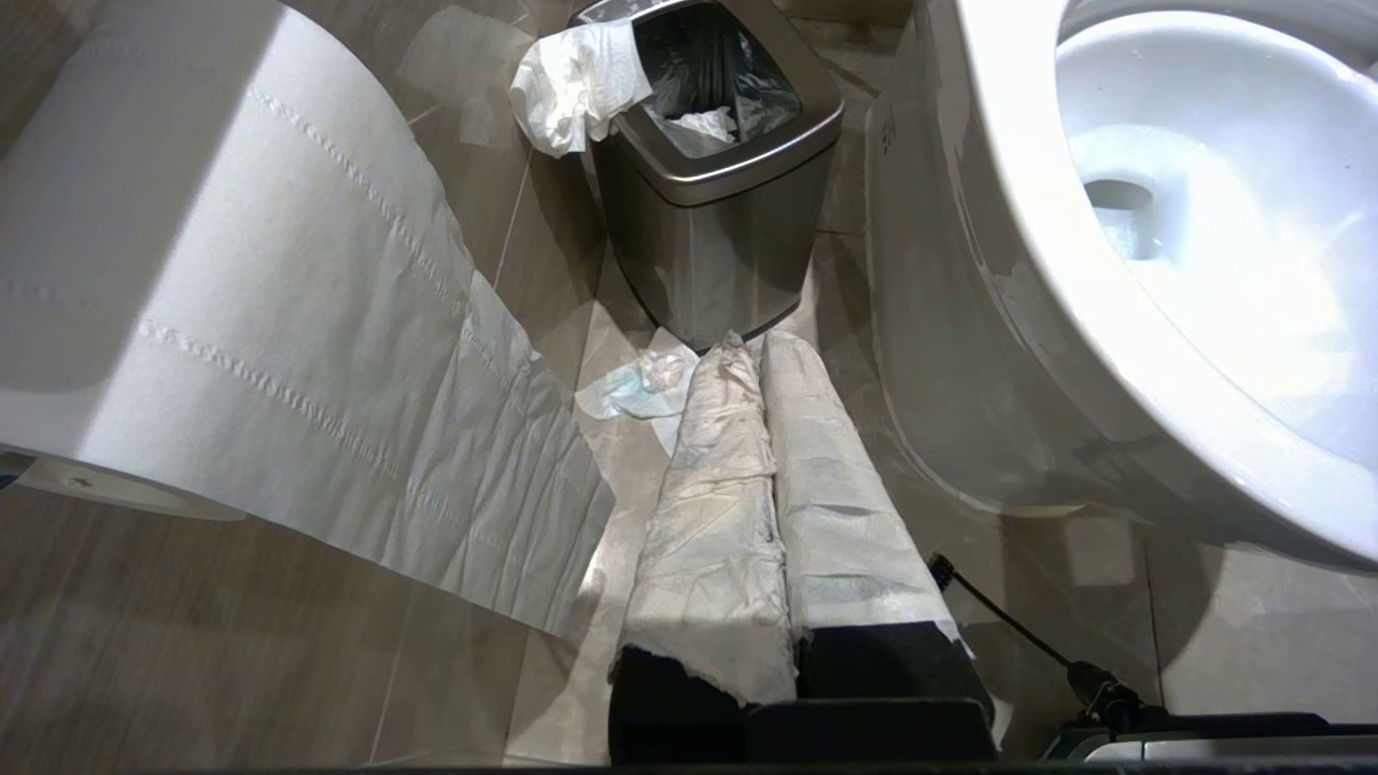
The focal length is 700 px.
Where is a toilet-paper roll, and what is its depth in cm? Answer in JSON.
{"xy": [270, 358], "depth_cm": 14.1}
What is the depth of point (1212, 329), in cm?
50.7
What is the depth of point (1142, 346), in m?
0.332
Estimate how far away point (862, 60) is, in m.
1.005
